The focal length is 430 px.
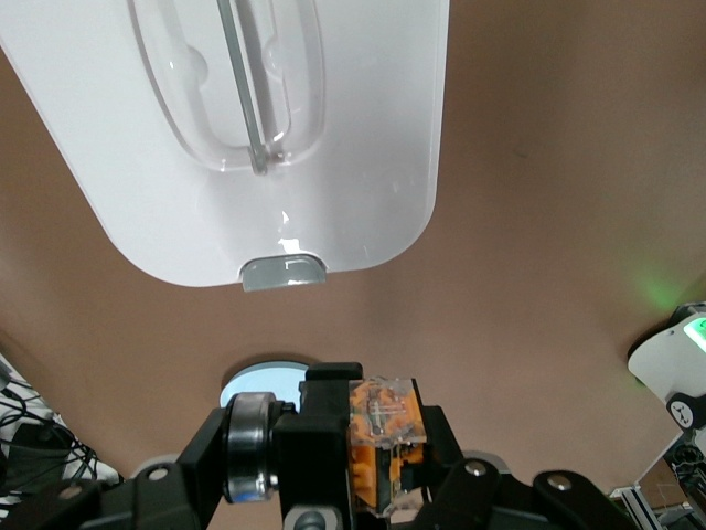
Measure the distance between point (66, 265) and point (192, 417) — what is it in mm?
347

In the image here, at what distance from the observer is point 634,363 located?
0.704 m

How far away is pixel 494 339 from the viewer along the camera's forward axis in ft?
2.160

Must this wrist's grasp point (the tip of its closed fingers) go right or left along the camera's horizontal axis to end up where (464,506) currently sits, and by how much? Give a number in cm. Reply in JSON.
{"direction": "right", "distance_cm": 3.5}

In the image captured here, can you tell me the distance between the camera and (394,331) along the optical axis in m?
0.624

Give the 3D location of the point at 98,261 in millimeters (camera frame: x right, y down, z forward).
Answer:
(-299, -7, 494)

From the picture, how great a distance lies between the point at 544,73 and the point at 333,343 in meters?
0.430

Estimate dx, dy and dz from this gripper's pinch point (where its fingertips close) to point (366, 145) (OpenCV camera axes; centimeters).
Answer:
(1.8, -13.7, 10.7)

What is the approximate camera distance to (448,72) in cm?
39.5

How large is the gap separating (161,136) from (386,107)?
0.137m

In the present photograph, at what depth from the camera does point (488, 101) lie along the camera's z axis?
0.417 meters

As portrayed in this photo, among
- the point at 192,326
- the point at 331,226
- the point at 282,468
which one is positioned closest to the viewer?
the point at 282,468

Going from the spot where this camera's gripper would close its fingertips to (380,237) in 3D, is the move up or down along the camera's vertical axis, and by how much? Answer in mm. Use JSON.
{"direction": "up", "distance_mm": 81}

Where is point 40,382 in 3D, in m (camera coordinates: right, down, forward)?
(-0.464, 0.170, 0.622)

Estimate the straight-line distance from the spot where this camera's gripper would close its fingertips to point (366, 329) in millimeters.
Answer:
453

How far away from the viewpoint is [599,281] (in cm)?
59.7

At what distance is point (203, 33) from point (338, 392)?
0.197 metres

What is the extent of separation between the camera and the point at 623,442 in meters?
0.944

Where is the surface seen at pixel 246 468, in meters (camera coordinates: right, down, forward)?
(-0.033, 0.062, 0.130)

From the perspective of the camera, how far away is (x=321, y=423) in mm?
130

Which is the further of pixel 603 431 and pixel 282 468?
pixel 603 431

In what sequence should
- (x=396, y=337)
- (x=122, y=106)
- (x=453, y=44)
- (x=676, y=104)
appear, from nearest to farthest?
1. (x=122, y=106)
2. (x=453, y=44)
3. (x=676, y=104)
4. (x=396, y=337)

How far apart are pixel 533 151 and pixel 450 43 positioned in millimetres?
151

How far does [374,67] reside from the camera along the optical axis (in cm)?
24.3

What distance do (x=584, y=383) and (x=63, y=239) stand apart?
2.728ft

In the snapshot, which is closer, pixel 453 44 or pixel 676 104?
pixel 453 44

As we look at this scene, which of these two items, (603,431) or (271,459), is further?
(603,431)
